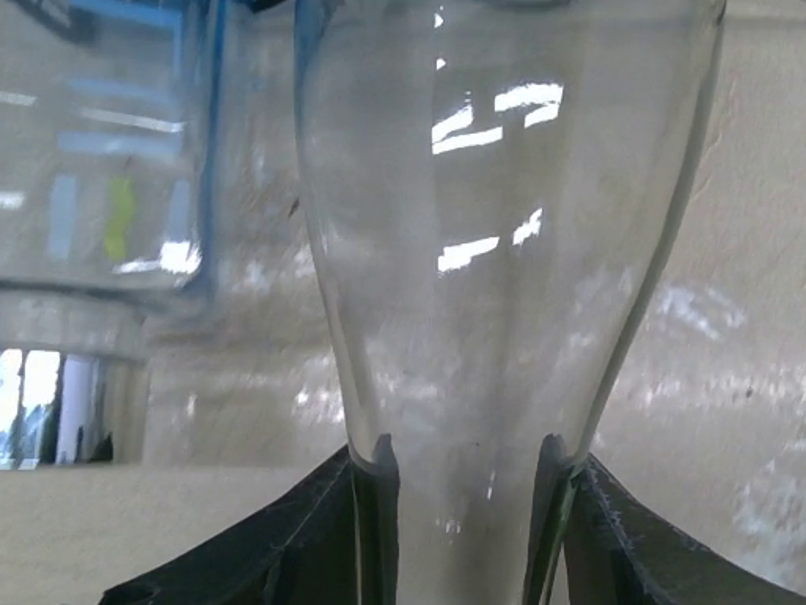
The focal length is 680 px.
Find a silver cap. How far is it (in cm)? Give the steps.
Position in the image: (46, 407)
Edge pixels: (44, 351), (44, 465)
Size in the image = 465 − 351 = 114 px
Physical size ≈ 2.1 cm
Distance from the camera = focal length × physical size ÷ size in the image = 680 × 2.1 ÷ 114 = 12.5 cm
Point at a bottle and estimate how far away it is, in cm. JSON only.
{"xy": [24, 112], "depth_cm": 11.5}
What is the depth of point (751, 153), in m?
0.192
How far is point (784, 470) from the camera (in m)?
0.181
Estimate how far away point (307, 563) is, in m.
0.094
